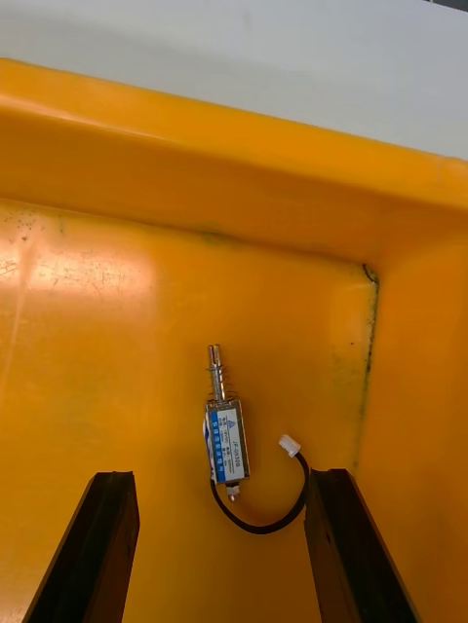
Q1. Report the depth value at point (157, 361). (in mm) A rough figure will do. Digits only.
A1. 161

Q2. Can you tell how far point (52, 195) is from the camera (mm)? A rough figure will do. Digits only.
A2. 151

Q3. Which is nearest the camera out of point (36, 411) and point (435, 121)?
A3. point (36, 411)

